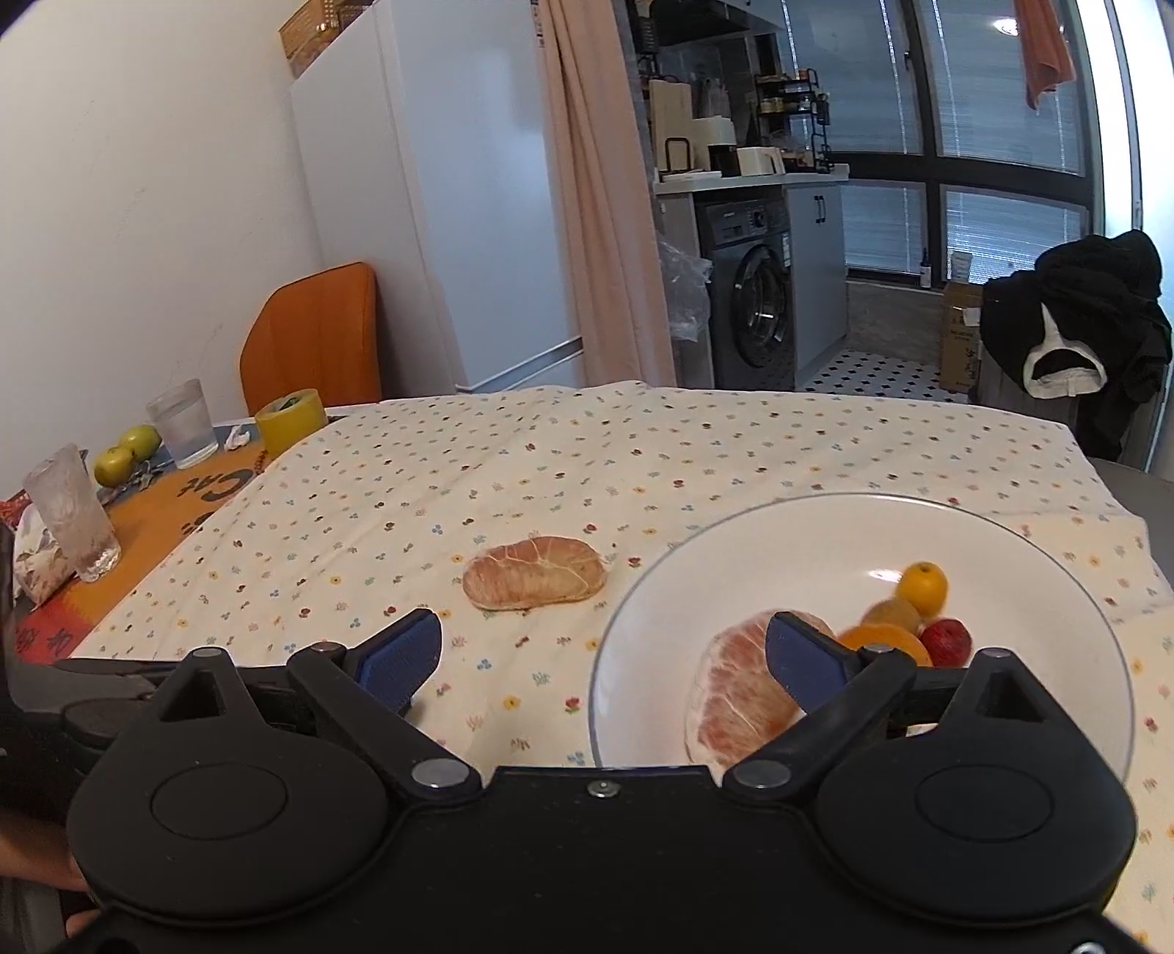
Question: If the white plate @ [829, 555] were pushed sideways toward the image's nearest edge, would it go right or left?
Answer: right

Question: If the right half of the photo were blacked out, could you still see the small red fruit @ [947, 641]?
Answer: no

